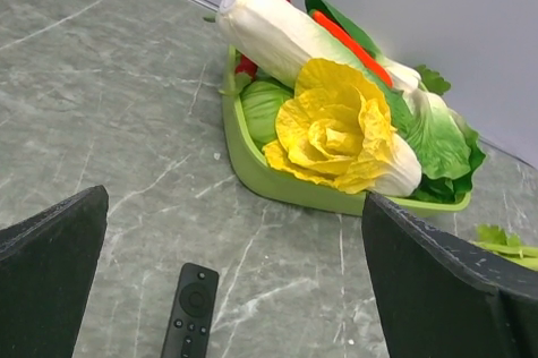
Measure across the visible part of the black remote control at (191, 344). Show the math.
Physical size ~ 3.8 cm
Edges: (165, 338), (206, 348)
Apparent size = sqrt((206 - 165)**2 + (348 - 338)**2) = 42 px
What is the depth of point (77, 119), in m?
0.48
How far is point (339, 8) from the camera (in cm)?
72.0
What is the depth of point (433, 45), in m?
0.75
